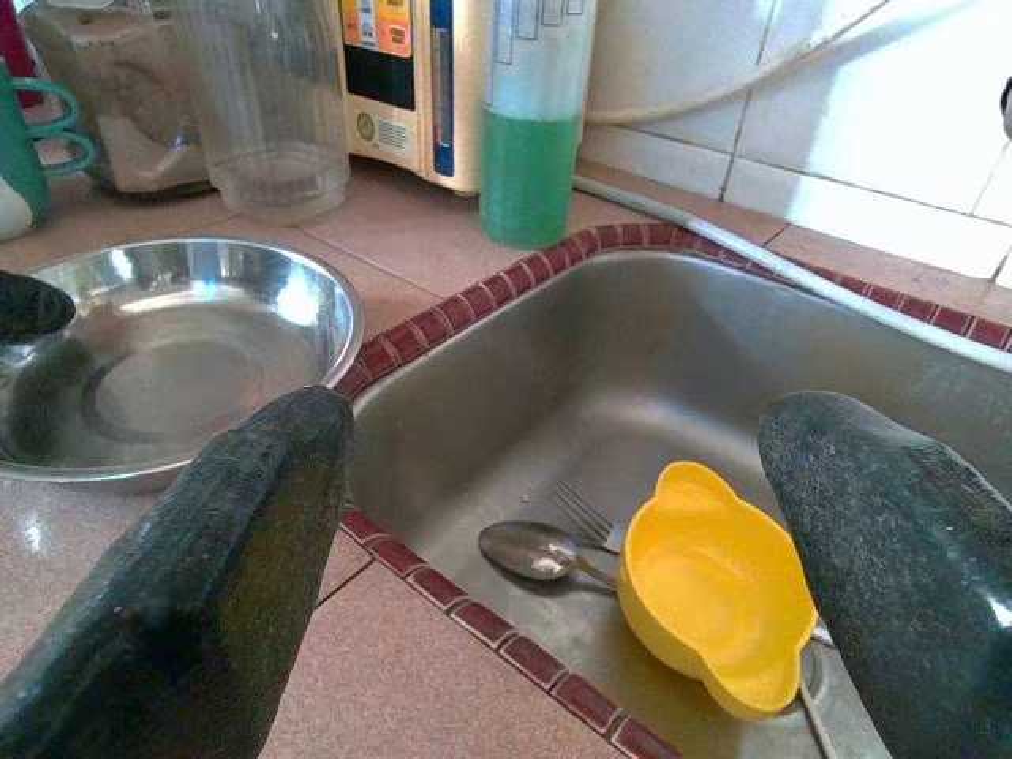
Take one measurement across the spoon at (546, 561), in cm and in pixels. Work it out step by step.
Physical size ~ 3.9 cm
Edge pixels: (544, 582), (551, 526)
Size in the image = sqrt((551 - 544)**2 + (582 - 526)**2) = 56 px
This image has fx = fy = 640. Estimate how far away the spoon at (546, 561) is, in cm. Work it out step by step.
Distance from the camera = focal length * physical size / size in the image = 640 * 3.9 / 56 = 44.6 cm
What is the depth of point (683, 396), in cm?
49.0
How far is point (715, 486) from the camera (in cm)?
40.0
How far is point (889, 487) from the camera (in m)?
0.070
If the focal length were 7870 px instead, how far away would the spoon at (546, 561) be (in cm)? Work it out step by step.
Distance from the camera = focal length * physical size / size in the image = 7870 * 3.9 / 56 = 548.1 cm
